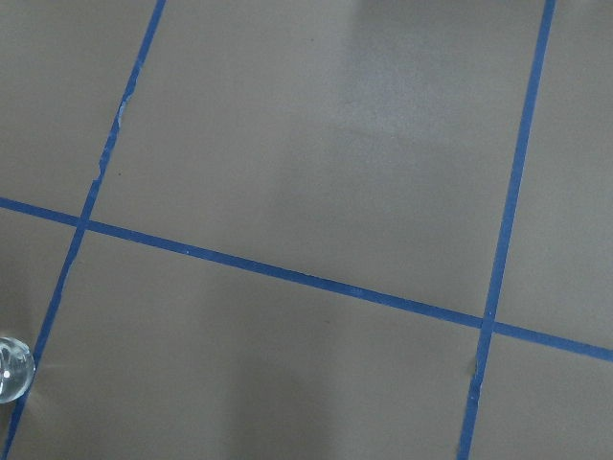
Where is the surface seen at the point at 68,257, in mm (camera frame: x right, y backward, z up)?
(-237, -438, -29)

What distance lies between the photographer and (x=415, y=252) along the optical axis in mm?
418

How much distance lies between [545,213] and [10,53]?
1.911 ft

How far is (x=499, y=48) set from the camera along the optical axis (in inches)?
17.63

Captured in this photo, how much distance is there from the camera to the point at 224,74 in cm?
46.2

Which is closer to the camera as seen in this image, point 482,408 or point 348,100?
point 482,408

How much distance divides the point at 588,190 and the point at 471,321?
16.8cm

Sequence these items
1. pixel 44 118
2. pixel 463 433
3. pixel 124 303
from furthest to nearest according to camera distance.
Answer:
pixel 44 118 > pixel 124 303 > pixel 463 433

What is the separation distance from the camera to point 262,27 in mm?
469

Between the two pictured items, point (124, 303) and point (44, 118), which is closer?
point (124, 303)

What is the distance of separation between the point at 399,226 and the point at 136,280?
26.0cm

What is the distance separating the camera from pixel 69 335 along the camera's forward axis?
425 mm

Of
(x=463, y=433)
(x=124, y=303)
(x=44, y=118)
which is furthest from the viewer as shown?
(x=44, y=118)

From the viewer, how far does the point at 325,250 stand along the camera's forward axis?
42.3 cm

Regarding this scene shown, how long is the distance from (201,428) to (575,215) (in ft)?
1.31

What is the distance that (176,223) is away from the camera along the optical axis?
0.44 metres

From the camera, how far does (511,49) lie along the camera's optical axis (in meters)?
0.45

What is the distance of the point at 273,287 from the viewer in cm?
42.0

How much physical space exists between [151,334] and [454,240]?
300 millimetres

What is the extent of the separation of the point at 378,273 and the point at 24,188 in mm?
370

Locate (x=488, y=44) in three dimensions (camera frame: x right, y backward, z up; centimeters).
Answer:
(18.3, -45.0, 18.7)

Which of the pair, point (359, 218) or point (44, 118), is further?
point (44, 118)

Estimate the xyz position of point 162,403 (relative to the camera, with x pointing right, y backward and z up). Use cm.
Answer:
(-13.4, -40.8, -16.2)
